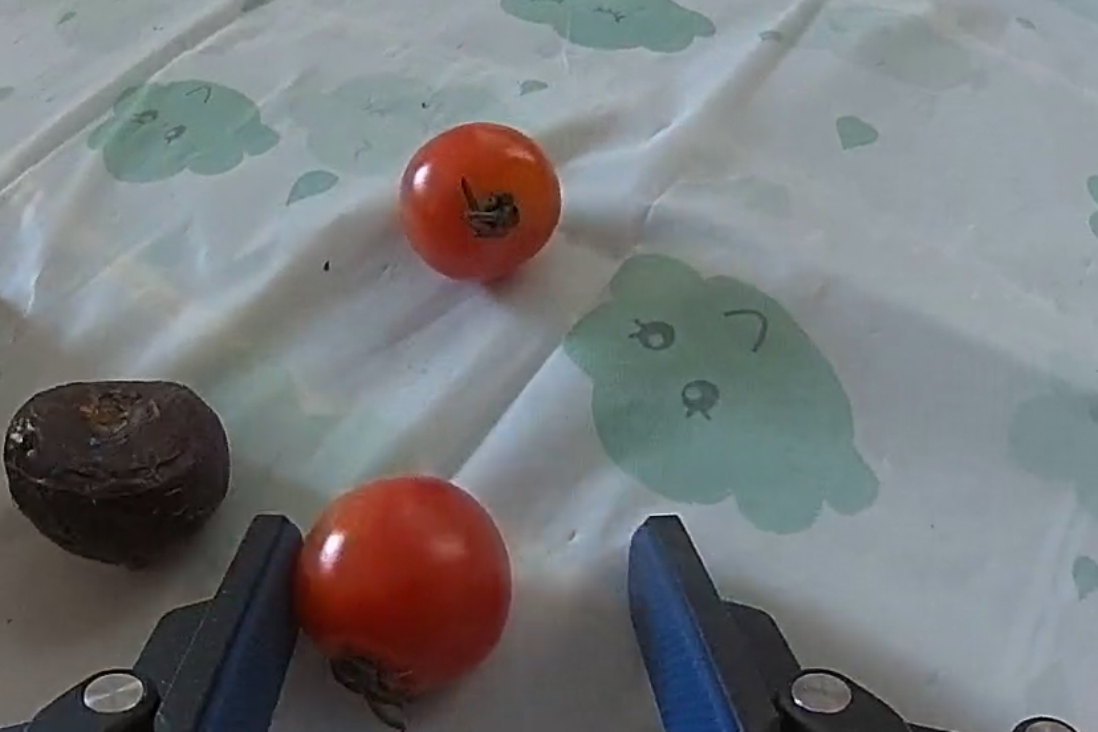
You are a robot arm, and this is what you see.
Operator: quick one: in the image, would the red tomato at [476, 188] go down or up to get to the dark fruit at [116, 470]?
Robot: Down.
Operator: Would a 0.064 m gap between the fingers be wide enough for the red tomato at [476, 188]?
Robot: Yes.
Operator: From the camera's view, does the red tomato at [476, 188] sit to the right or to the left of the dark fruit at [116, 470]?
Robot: Right.
